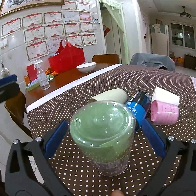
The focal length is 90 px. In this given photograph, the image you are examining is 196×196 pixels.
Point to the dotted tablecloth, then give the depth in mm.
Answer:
(157, 75), 473 mm

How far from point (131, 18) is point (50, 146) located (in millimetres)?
2639

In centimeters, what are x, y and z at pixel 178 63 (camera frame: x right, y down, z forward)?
(364.4, -154.4, 277.9)

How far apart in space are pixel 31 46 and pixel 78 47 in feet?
2.199

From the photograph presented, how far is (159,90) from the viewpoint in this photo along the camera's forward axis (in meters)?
0.223

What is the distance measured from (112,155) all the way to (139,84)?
1.324ft

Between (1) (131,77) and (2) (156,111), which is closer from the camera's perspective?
(2) (156,111)

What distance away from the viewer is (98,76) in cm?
59.1

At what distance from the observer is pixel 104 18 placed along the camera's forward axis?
1783 millimetres

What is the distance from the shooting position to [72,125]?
0.088m

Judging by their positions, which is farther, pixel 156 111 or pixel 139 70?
pixel 139 70

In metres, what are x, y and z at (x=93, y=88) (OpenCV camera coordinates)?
(-0.021, -0.043, 0.443)

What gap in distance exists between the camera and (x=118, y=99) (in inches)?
9.41

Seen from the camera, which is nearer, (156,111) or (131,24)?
(156,111)

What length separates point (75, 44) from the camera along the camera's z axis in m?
1.122

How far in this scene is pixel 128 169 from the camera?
130 mm

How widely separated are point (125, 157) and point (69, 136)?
176 millimetres

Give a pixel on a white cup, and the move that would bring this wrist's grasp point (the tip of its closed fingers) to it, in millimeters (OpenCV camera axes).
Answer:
[164,95], offset (172, -35, 77)

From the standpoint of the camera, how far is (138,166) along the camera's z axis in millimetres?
129

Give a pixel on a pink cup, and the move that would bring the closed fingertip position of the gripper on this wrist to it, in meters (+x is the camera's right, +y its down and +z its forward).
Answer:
(164, 113), offset (0.140, 0.007, 0.039)
